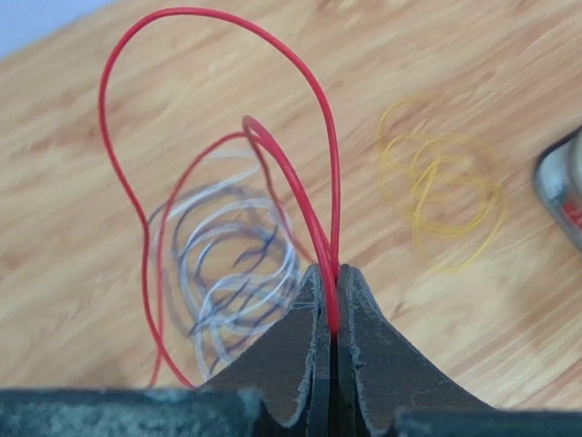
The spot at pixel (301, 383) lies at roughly 0.078 m from the camera.
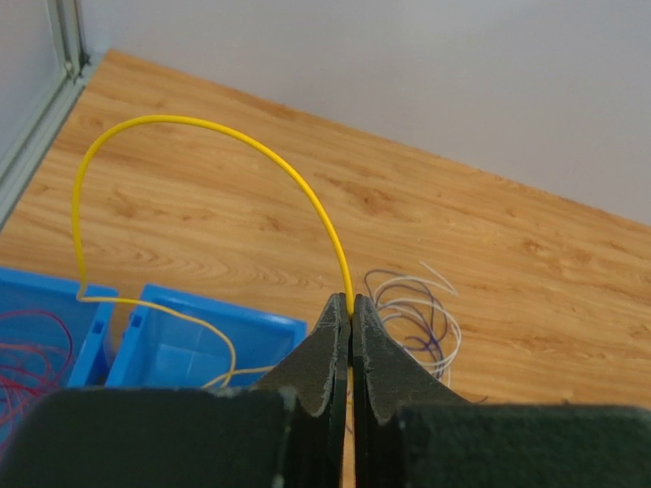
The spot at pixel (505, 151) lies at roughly 0.794 m from the camera.
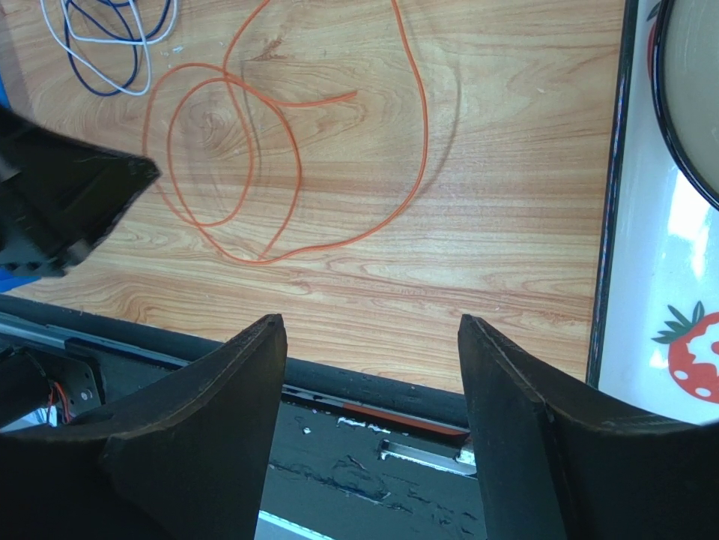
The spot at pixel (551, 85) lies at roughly 0.217 m from the camera.
